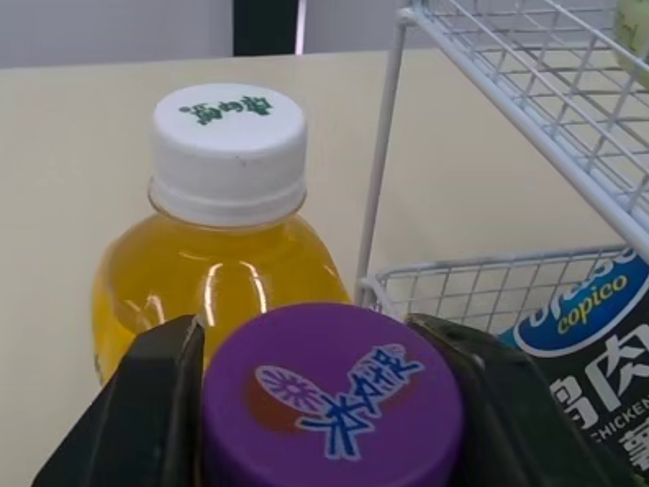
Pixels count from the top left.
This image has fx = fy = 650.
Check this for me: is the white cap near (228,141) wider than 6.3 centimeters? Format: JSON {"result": false}
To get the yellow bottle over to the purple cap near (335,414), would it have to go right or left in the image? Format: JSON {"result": "right"}
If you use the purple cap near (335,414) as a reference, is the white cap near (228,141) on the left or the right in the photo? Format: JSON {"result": "left"}
